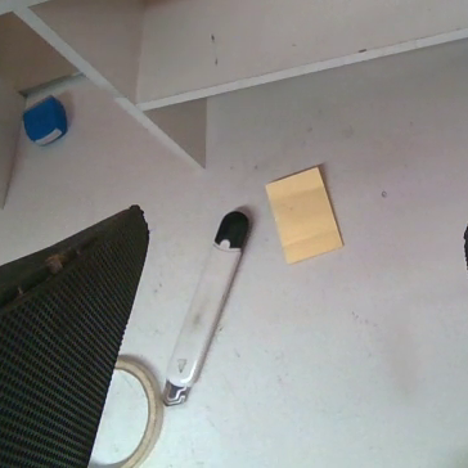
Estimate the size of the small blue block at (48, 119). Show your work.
Real span ≈ 4.8 cm
Edge pixels: (25, 131), (64, 112)
Span in the image = sqrt((64 - 25)^2 + (131 - 112)^2) = 43 px
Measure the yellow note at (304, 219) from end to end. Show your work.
Real span ≈ 7.5 cm
Edge pixels: (291, 176), (315, 254)
Span in the image = sqrt((315 - 291)^2 + (254 - 176)^2) = 82 px
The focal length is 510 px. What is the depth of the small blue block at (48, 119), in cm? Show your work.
Distance = focal length * real span / span in the image = 510 * 4.8 / 43 = 56.9 cm
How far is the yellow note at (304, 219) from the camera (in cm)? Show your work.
Distance = focal length * real span / span in the image = 510 * 7.5 / 82 = 46.6 cm
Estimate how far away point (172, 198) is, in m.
0.503
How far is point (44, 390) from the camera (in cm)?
9.3
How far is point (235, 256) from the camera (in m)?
0.444
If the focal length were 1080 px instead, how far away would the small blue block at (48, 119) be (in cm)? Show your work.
Distance = focal length * real span / span in the image = 1080 * 4.8 / 43 = 120.6 cm
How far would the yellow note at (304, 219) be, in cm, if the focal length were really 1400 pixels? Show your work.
Distance = focal length * real span / span in the image = 1400 * 7.5 / 82 = 128.0 cm
